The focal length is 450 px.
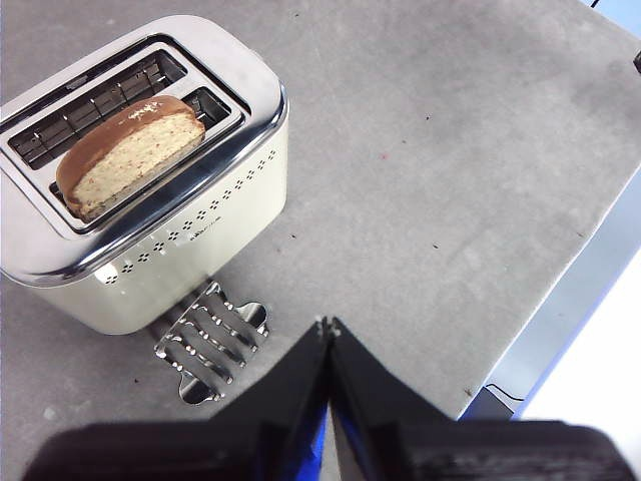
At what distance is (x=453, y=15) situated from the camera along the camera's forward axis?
69.9 centimetres

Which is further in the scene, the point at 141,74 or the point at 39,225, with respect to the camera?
the point at 141,74

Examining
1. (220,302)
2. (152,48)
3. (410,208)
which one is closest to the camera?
(152,48)

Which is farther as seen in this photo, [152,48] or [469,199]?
[469,199]

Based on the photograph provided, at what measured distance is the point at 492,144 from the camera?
1.980 ft

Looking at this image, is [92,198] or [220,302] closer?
[92,198]

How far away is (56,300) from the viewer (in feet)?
1.103

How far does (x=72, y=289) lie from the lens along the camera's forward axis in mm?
320

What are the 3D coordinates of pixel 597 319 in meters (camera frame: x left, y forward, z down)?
(-0.310, 0.527, 0.090)

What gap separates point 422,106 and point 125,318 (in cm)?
45.3

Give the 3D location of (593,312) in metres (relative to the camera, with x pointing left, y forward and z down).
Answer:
(-0.306, 0.529, 0.082)

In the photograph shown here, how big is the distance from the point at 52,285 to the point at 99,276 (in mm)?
29

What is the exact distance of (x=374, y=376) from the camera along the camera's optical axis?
3.72 inches

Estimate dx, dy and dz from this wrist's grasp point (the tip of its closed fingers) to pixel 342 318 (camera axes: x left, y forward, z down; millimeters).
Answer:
(-15, 357, 56)

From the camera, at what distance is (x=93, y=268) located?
12.29 inches

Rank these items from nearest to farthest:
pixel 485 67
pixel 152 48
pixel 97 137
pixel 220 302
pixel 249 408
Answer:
pixel 249 408 → pixel 97 137 → pixel 152 48 → pixel 220 302 → pixel 485 67

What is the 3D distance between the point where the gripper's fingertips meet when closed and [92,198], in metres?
0.242

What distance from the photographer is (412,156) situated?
58.6cm

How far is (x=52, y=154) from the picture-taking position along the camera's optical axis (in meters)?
0.358

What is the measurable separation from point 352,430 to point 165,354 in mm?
414

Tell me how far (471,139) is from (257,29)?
1.112 ft

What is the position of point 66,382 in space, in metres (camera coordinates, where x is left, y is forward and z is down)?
(0.253, 0.443, 0.137)

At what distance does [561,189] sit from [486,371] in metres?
0.262

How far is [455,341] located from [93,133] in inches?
15.35

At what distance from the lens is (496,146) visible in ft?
1.976

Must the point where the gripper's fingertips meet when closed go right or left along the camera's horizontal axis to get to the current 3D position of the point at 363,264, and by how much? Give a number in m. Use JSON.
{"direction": "right", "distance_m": 0.040}

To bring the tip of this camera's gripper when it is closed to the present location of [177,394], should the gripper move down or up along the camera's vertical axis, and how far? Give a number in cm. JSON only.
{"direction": "down", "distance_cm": 12.3}
